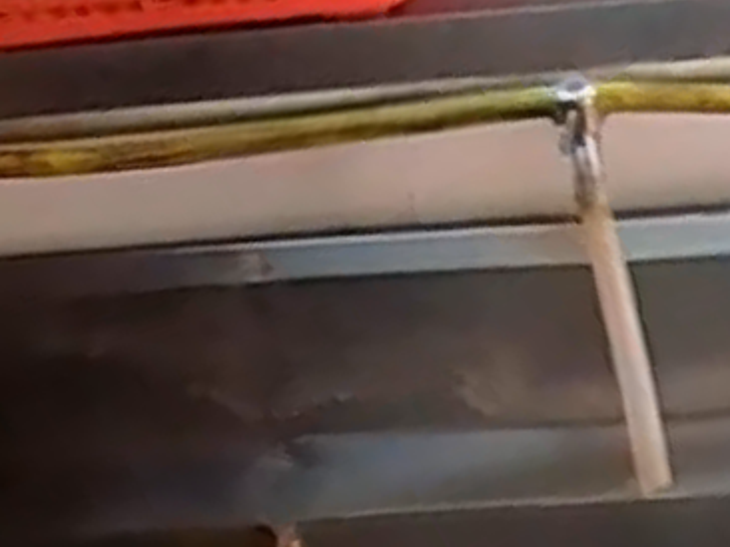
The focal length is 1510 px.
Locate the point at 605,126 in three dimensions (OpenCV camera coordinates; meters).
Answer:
(0.162, -0.099, 1.004)

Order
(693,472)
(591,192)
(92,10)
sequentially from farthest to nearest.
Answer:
1. (693,472)
2. (591,192)
3. (92,10)

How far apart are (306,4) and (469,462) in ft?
2.03

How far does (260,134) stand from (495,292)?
8.97 inches

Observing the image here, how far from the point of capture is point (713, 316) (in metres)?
1.12

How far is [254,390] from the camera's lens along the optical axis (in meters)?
1.15

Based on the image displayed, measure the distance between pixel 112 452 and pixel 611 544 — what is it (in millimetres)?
382

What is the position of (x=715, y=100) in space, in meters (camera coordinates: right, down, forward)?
(0.236, -0.116, 0.998)

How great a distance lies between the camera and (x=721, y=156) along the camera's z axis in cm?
103.5

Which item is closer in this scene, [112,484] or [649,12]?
[649,12]

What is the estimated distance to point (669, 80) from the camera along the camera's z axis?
0.98 metres

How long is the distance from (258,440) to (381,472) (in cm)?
9.7

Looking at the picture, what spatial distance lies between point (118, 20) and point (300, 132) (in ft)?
1.30

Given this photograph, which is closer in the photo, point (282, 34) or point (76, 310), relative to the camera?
point (282, 34)

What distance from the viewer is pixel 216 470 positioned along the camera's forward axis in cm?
117.6

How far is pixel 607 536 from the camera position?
3.671 ft

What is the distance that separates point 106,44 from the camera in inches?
23.53

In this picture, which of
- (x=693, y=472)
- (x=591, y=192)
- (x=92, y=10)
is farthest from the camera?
(x=693, y=472)

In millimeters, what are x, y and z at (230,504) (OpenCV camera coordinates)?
(-101, 174, 1178)

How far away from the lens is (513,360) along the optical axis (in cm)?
113.1

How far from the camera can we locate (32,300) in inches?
44.45

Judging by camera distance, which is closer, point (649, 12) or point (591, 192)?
point (649, 12)

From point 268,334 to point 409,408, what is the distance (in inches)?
4.79
